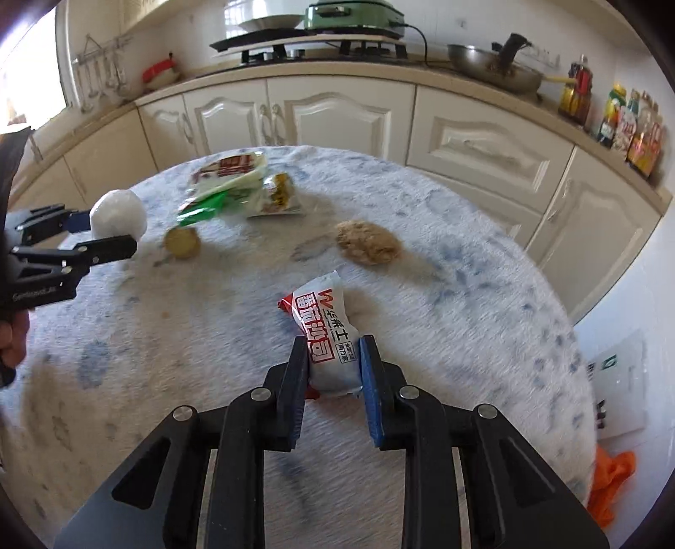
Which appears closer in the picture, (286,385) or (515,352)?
(286,385)

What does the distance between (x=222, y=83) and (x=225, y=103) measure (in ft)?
0.236

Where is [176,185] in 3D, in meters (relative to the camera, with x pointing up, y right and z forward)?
(0.106, -0.177, 0.249)

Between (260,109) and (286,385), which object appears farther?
(260,109)

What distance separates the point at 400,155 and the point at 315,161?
0.429m

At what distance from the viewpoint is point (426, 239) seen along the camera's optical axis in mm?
175

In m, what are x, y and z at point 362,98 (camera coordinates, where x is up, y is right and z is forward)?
(0.427, 0.076, 0.513)

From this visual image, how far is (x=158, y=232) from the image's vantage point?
195 millimetres

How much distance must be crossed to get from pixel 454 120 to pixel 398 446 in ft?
2.033

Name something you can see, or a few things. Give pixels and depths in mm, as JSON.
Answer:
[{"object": "green wrapper", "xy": [202, 209], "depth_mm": 154}, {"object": "brown crumbly patty", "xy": [368, 241], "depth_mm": 152}, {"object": "round table", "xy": [485, 338], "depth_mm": 125}, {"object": "red-and-white printed packet", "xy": [230, 169], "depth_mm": 180}]

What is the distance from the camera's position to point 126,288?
15.5 centimetres

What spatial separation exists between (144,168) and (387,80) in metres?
1.206

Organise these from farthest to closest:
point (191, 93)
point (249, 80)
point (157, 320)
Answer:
1. point (191, 93)
2. point (249, 80)
3. point (157, 320)

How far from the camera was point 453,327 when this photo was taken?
0.430ft

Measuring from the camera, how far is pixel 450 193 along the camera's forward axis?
0.217 meters

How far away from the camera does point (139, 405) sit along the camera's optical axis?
0.102m

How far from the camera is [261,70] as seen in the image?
53.1 cm

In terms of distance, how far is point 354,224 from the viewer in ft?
0.523
